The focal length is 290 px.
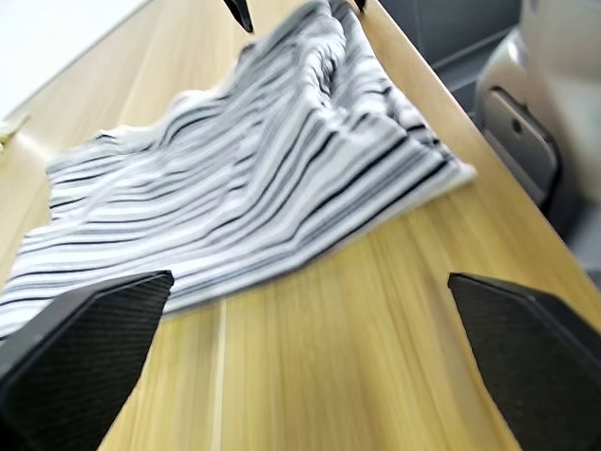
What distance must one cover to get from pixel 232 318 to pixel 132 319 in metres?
0.07

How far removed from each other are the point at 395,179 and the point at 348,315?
64 mm

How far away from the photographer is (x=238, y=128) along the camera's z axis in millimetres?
219

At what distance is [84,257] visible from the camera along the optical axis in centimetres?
20.9

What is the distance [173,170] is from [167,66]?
230mm

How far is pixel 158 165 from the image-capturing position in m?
0.24

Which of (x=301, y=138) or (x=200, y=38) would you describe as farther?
(x=200, y=38)

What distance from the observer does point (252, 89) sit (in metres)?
0.23

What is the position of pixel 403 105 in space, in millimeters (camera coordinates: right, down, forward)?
(51, -59, 147)

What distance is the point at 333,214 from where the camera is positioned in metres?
0.14

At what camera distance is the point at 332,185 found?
5.50 inches

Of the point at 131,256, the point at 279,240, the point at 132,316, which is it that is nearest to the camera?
the point at 132,316

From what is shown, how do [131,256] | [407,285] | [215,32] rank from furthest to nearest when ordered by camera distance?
[215,32] → [131,256] → [407,285]

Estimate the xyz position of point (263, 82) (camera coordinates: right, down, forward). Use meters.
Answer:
(-0.028, -0.107, 0.225)

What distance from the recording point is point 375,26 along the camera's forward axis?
0.728 feet

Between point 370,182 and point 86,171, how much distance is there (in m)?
0.27

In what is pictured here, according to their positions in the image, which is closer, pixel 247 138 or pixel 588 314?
pixel 588 314

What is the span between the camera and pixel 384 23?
0.717 ft

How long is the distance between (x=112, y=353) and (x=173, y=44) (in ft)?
1.54

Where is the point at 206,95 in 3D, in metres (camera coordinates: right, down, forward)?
(-0.080, -0.110, 0.256)

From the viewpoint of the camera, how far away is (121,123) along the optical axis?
13.58 inches

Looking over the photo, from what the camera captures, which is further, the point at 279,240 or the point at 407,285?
the point at 279,240

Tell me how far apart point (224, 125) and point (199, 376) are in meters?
0.18
